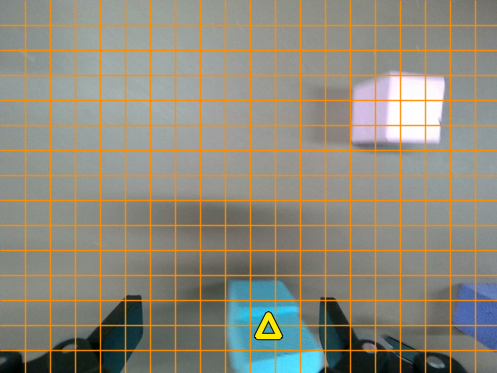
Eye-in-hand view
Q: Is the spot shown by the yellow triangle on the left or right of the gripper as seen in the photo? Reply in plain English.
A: For the spot shown by the yellow triangle, it's right.
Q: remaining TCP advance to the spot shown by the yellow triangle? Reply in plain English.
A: Roughly 0.089 m.
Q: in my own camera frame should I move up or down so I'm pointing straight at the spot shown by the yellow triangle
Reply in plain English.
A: Go down.
